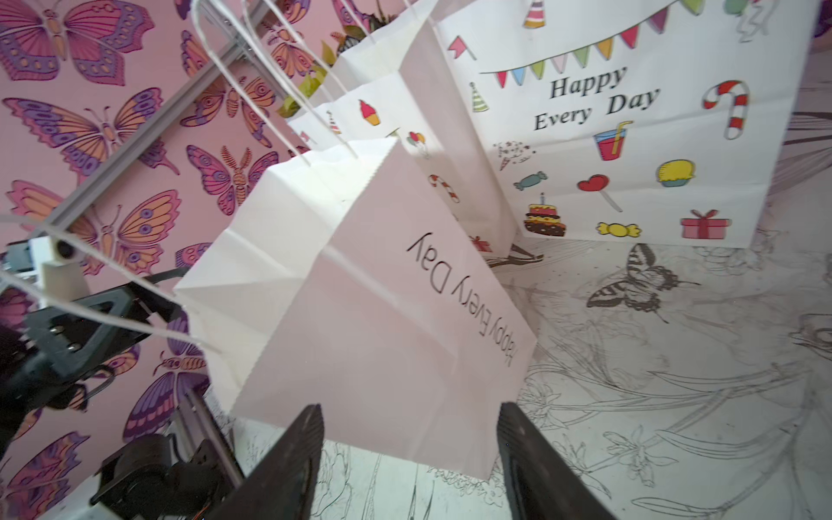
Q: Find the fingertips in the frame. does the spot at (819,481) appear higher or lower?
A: lower
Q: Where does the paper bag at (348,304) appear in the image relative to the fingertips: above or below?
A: above
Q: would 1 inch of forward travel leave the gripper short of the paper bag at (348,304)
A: yes
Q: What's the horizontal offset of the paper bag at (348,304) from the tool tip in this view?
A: left 1.3 inches
